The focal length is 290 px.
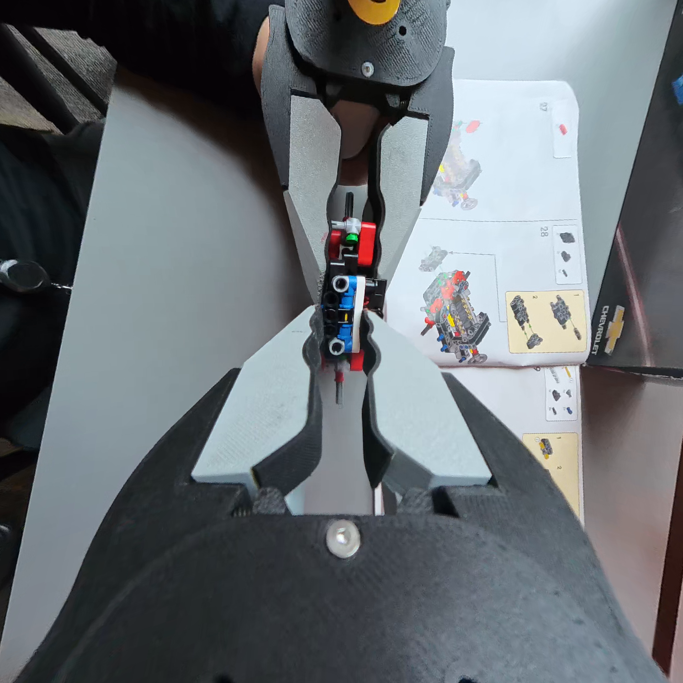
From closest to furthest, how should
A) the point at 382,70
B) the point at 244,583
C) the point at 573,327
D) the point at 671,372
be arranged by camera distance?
the point at 244,583 → the point at 382,70 → the point at 671,372 → the point at 573,327

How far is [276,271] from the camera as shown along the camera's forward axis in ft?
0.858

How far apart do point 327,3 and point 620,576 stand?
47.8 centimetres

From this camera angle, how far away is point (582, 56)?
275 millimetres

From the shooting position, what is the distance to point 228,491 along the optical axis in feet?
0.200

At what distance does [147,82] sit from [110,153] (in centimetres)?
7.3

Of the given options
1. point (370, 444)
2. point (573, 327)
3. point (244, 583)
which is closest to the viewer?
point (244, 583)

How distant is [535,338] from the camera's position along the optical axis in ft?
0.851

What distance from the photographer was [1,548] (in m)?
0.267

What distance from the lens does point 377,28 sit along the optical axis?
5.12 inches

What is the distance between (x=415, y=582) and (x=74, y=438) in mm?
322

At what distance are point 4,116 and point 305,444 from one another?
1.553 meters

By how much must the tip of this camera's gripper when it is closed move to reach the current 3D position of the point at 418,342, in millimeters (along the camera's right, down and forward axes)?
(67, 14, 94)

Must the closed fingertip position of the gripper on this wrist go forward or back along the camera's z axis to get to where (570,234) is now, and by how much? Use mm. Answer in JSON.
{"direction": "forward", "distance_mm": 112}

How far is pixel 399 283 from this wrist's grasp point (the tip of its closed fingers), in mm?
113

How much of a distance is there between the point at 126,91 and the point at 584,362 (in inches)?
19.13

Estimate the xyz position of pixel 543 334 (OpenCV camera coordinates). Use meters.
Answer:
(0.182, -0.006, 0.259)

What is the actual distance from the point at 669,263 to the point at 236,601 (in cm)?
34.0

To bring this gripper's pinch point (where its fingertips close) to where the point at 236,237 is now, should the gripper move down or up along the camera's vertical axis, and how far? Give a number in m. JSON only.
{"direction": "up", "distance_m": 0.080}

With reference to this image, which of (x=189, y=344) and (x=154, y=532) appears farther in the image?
(x=189, y=344)

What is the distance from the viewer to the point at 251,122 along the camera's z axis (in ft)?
0.864

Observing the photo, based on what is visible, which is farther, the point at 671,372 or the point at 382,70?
the point at 671,372

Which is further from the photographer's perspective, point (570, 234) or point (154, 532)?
point (570, 234)

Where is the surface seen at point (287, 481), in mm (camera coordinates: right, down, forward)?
(-13, 34, 70)

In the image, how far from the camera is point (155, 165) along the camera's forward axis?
257mm

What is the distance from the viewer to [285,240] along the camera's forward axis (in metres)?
0.262

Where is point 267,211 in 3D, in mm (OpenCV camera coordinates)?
(-67, -119, 262)
